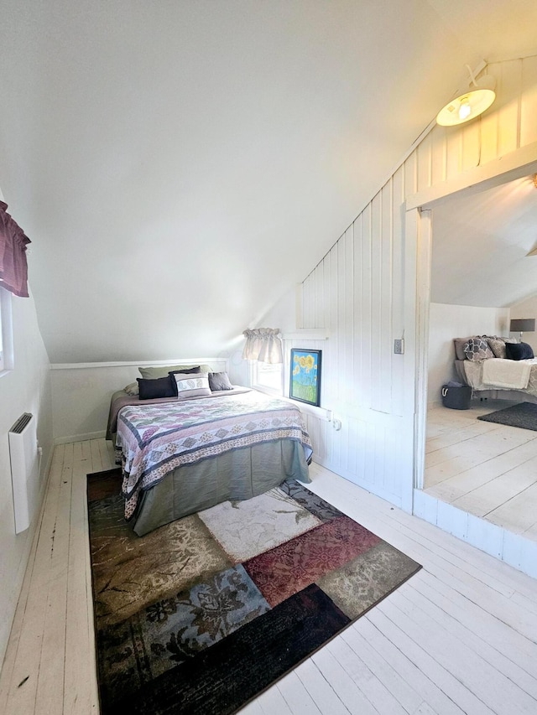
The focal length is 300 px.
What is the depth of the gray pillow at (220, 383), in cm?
397.1
